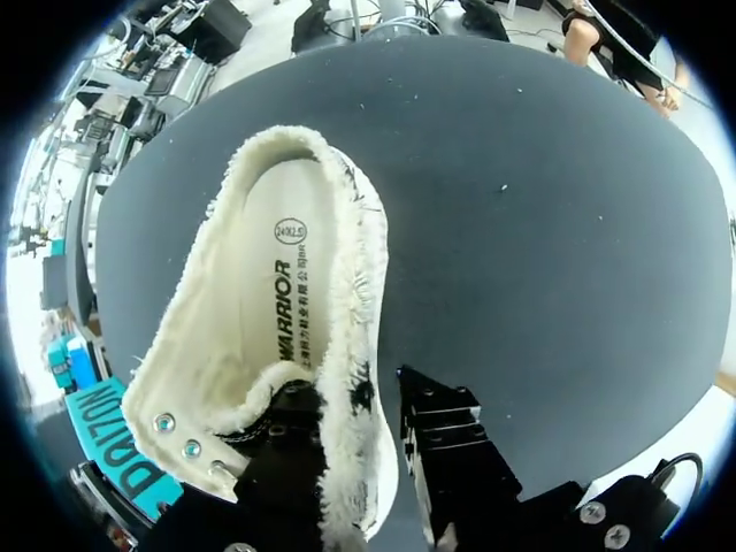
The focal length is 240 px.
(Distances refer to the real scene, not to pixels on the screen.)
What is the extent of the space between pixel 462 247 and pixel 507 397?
90 millimetres

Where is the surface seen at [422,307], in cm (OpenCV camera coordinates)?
(2.4, 1.3, 12.0)

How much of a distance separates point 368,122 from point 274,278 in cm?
9.9

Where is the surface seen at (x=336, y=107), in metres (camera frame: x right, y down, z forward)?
(-0.023, -0.107, 0.119)

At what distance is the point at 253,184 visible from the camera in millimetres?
93

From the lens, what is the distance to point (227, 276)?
9.1cm

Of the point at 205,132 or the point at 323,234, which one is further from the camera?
the point at 205,132

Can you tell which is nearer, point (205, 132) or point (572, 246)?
point (572, 246)

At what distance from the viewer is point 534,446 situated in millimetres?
113

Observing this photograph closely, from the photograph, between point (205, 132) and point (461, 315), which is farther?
point (205, 132)

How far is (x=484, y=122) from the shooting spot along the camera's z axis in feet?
0.34

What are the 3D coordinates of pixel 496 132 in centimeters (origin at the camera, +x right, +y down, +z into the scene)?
(6.8, -8.4, 10.5)

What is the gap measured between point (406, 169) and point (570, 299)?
11.7cm

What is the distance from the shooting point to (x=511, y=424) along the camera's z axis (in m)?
0.12

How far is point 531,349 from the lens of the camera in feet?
0.36

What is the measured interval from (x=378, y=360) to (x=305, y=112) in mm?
157

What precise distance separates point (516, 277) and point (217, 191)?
0.20 m

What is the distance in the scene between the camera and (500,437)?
11.7 centimetres

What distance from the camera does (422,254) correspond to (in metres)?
0.12

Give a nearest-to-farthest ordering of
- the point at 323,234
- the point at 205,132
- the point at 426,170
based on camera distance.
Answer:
the point at 323,234
the point at 426,170
the point at 205,132

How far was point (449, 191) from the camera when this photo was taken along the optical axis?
0.370 ft

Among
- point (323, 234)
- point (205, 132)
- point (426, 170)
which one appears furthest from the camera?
point (205, 132)

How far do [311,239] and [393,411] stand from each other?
10.4 cm
